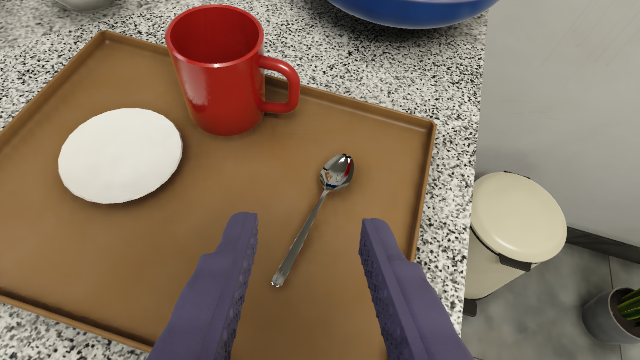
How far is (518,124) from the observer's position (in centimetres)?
98.9

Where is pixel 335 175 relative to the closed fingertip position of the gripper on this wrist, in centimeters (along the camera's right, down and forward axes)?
(1.9, -2.7, 19.6)

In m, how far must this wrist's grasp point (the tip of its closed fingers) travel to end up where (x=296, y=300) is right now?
0.152

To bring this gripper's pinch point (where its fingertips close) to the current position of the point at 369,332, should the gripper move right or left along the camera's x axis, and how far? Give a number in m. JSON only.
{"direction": "right", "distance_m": 0.042}

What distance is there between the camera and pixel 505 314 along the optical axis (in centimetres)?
118.3

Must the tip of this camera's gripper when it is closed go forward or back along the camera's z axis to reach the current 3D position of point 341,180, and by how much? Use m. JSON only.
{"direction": "forward", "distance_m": 0.192}

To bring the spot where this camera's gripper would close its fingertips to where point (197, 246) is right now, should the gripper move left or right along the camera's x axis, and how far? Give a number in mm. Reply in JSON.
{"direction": "left", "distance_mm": 96}

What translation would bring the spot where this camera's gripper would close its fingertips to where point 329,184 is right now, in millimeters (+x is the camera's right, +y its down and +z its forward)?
(13, -19, 188)

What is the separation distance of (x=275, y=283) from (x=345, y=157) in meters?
0.136

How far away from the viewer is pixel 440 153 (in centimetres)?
39.5

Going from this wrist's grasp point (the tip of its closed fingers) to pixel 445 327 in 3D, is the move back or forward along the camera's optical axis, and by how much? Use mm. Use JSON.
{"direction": "back", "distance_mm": 68}

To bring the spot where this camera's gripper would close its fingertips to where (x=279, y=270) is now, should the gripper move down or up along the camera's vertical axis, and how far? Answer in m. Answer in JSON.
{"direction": "down", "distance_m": 0.050}

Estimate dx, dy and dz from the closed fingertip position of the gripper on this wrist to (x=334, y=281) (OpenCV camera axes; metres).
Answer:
(0.016, 0.059, 0.144)

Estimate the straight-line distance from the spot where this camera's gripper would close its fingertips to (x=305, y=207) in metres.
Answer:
0.178

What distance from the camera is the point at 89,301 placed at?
287 mm

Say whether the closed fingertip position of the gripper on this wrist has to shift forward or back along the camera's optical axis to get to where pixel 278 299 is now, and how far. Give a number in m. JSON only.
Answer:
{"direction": "forward", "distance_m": 0.133}

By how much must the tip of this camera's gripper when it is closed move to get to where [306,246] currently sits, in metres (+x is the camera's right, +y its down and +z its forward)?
(-0.007, 0.033, 0.158)

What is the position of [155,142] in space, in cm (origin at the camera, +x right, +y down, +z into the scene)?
(-15.5, -3.5, 36.1)
